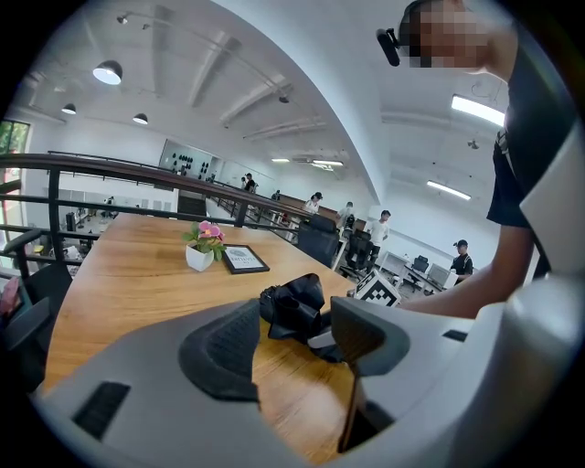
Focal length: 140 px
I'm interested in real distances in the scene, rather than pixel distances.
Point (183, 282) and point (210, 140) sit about 6.54 metres from each other.
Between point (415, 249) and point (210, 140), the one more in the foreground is point (415, 249).
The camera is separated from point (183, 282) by 0.29 metres.
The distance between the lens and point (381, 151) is 2.65 metres.
